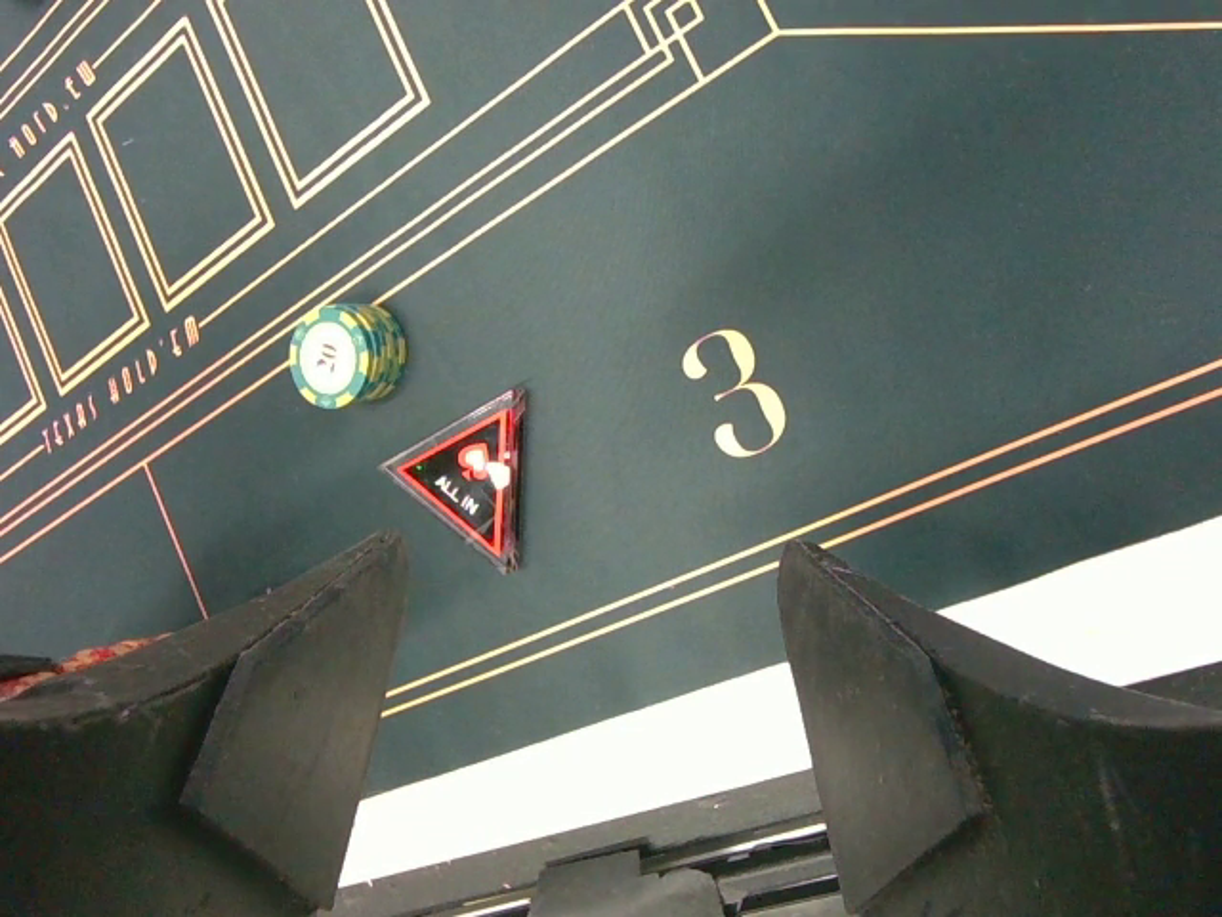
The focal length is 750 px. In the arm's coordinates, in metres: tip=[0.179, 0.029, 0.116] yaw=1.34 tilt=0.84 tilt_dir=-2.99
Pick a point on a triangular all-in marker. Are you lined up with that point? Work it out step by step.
Triangular all-in marker: pixel (464, 472)
Going straight down, the gripper lands at: (730, 476)
Gap right in the picture ≈ -0.103 m
Gap up in the picture ≈ -0.004 m
Picture right, in the arm's axes = (cos(yaw), sin(yaw)) = (cos(1.34), sin(1.34)) = (0.229, 0.973)
Picture up, in the arm's axes = (-sin(yaw), cos(yaw)) = (-0.973, 0.229)
Move = gap right × picture right + gap up × picture up = -0.103 × (0.229, 0.973) + (-0.004) × (-0.973, 0.229) = (-0.020, -0.101) m
New position = tip + move = (0.179, 0.029) + (-0.020, -0.101) = (0.159, -0.072) m
Distance to move = √((-0.020)² + (-0.101)²) = 0.103 m
Lined up (within 0.02 m)? 0.103 ≥ 0.02, so no
